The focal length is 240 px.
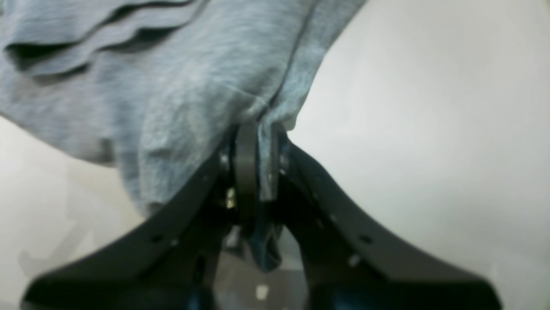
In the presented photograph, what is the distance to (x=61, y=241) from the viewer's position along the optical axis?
0.12 metres

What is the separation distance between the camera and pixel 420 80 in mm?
110

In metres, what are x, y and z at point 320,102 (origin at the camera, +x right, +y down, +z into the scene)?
(0.021, -0.025, 0.111)

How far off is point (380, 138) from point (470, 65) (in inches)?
2.12

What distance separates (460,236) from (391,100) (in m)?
0.07

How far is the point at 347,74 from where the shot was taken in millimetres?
111

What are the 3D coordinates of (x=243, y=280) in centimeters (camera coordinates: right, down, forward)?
(-1.6, 6.2, 11.7)

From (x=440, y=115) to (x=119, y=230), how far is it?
16.6 cm

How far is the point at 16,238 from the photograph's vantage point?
120 mm

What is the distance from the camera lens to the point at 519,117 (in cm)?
10.9

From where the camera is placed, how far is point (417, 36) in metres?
0.11

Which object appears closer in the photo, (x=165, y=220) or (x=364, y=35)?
(x=165, y=220)

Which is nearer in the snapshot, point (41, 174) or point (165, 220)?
point (165, 220)

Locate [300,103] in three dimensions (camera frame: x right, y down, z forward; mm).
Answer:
(12, -24, 110)

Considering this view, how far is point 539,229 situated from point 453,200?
45mm

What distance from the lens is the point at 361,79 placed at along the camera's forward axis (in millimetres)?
111

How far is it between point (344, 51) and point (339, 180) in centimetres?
6.1

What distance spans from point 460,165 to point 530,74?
0.05m

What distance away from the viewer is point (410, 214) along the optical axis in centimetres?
11.3

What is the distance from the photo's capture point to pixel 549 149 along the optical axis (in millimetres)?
109
